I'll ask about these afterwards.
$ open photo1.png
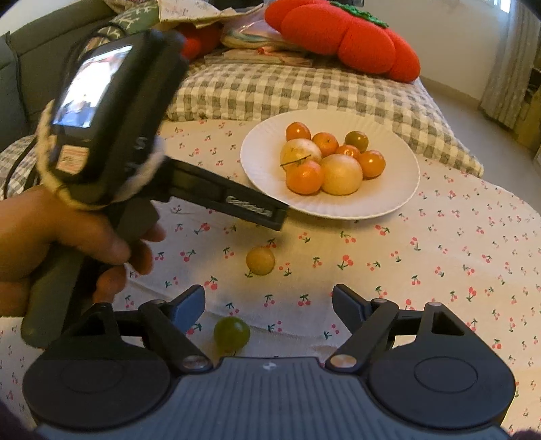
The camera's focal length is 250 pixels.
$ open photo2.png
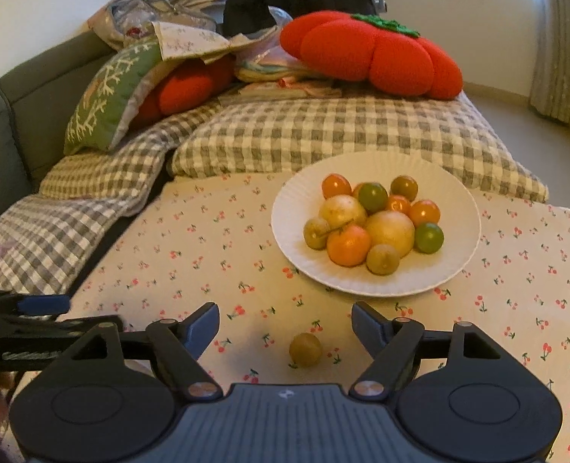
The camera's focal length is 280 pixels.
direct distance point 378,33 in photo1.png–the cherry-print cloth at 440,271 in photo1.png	433 millimeters
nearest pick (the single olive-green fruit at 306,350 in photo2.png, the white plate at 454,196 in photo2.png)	the single olive-green fruit
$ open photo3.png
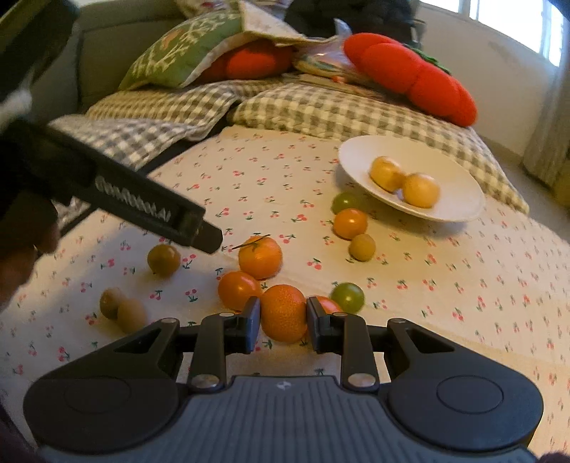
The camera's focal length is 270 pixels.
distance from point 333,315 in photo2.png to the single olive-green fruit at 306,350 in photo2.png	48 millimeters
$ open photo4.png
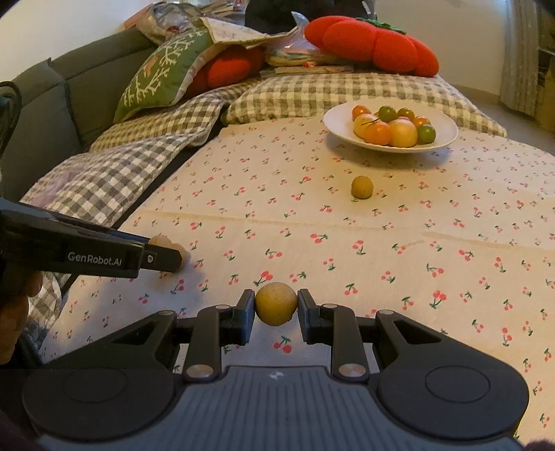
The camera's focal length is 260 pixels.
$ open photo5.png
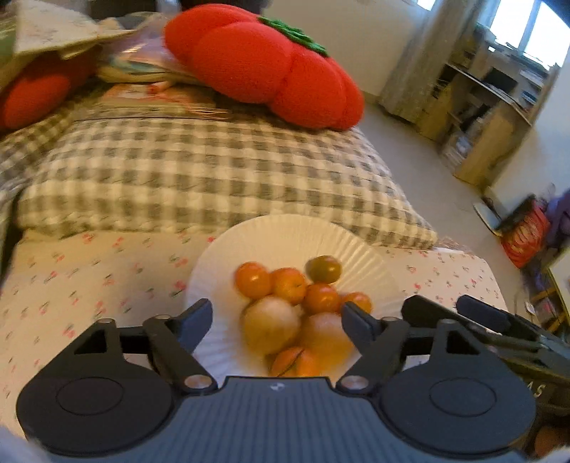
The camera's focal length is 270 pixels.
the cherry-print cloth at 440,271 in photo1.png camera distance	220 millimeters
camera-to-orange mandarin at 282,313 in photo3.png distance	135 millimeters
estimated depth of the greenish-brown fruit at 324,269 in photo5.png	255 millimeters
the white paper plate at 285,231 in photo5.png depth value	274 millimeters
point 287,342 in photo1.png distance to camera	187 millimeters
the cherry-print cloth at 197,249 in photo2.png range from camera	330 millimeters
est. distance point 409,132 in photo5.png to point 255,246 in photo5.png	2112 millimeters
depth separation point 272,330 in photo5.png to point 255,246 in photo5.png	59 millimeters
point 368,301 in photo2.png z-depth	236 millimeters
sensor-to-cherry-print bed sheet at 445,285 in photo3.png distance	231 millimeters
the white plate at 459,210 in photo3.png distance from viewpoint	273 millimeters
